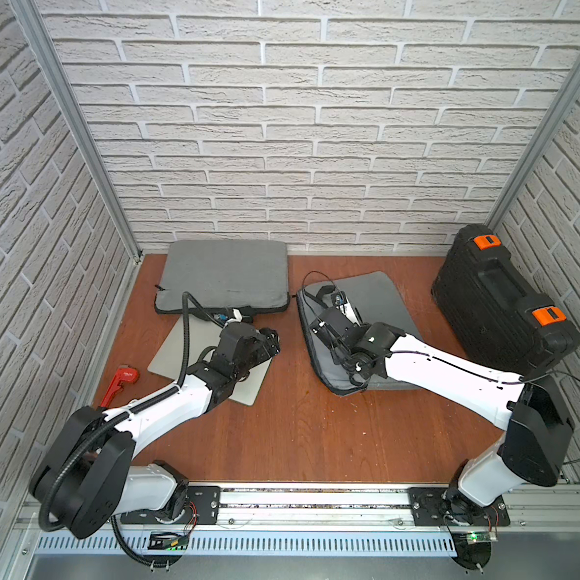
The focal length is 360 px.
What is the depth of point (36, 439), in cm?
79.2
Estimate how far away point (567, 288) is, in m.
0.858
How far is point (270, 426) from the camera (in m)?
0.865
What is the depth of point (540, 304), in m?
0.751
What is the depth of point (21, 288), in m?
0.733
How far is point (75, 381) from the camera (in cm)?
93.2
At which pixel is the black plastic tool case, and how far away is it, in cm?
(494, 315), 84.8 cm
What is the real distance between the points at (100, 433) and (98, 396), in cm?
56.2
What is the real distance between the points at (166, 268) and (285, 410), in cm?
59.5
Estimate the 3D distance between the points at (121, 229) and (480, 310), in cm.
107.7
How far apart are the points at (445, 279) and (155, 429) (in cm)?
84.4
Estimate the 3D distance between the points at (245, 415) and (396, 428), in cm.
37.3
